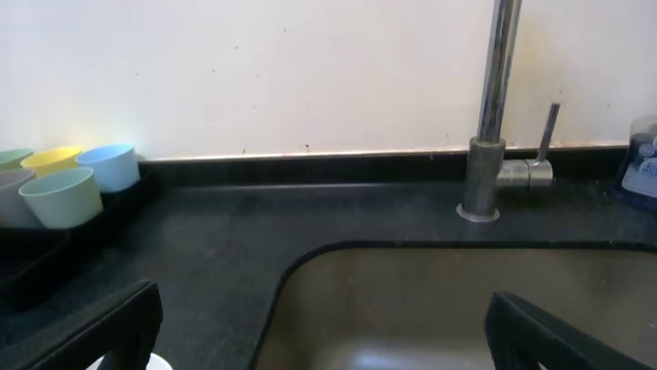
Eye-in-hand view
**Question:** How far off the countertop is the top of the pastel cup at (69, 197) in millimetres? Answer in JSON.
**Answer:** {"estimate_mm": 81}

